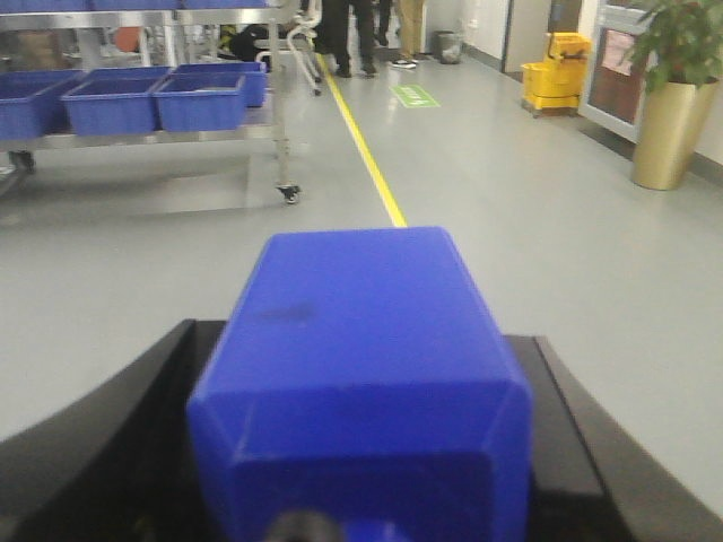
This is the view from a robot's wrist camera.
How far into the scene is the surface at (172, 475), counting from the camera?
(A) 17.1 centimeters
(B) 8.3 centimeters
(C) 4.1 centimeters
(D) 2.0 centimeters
(B) 8.3 centimeters

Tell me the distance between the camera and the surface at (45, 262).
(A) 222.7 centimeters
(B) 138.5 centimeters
(A) 222.7 centimeters

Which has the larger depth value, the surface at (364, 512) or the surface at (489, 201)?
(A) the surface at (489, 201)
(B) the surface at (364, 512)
(A) the surface at (489, 201)

